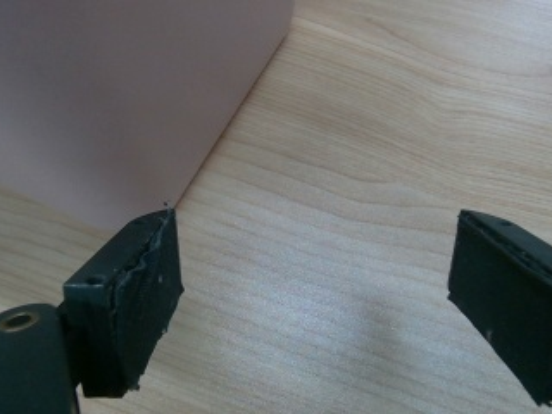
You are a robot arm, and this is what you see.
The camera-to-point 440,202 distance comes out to 147 mm.
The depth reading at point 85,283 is 62 mm.
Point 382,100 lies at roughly 171 mm from the camera.
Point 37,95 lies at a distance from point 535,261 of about 110 mm.
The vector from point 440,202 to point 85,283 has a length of 130 mm.
